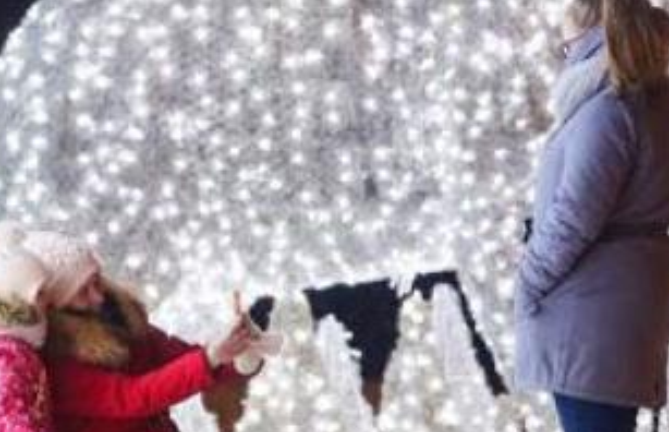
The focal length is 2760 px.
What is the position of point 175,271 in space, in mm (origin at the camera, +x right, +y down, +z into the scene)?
(-589, 206, 10203)

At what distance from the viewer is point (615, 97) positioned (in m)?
6.74

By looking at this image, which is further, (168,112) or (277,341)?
(168,112)

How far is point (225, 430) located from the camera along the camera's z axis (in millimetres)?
18528

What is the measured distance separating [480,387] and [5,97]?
2.13m

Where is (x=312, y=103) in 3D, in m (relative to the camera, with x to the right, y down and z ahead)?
(-0.08, -0.41, 10.18)

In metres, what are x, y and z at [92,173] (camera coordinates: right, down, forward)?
(-0.89, -0.16, 10.12)

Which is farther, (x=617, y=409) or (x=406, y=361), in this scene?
(x=406, y=361)

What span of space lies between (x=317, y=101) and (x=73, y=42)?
93 cm

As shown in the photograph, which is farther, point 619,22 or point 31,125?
point 31,125

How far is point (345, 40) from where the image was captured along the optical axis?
33.5 feet

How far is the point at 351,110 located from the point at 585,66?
3387mm

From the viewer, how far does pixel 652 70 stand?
6761 millimetres

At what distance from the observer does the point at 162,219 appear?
399 inches

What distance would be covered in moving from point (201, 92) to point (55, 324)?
2739 mm

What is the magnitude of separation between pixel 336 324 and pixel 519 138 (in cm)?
134

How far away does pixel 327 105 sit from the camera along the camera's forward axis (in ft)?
33.4

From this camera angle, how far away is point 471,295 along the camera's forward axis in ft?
33.4

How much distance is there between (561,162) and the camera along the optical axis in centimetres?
681

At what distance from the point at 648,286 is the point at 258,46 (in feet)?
12.0

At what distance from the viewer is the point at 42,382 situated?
24.1 feet
